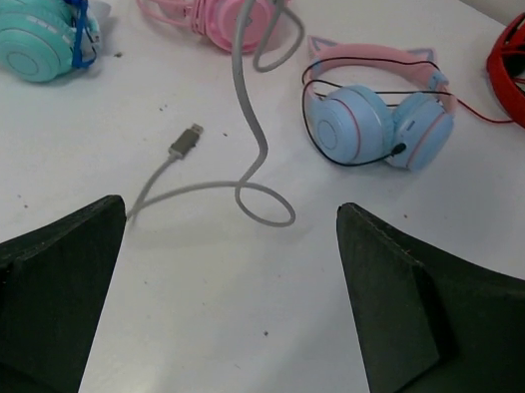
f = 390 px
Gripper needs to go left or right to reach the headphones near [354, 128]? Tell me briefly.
That's right.
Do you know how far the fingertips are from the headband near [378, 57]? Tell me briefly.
That's about 44.4 centimeters.
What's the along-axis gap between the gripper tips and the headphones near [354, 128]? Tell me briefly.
About 19.0 centimeters along the axis.
